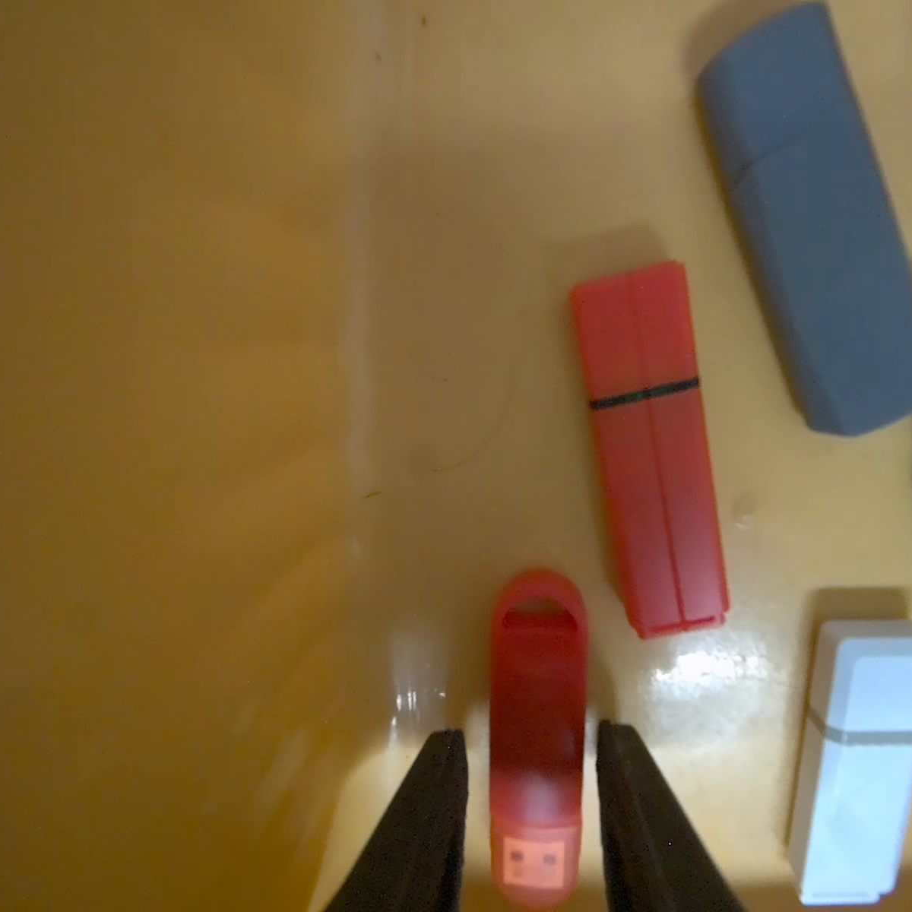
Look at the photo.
- Straight-line distance, gripper fingertips to the red loop-ended drive near column 534, row 710? In cm, please. Round it.
- 1 cm
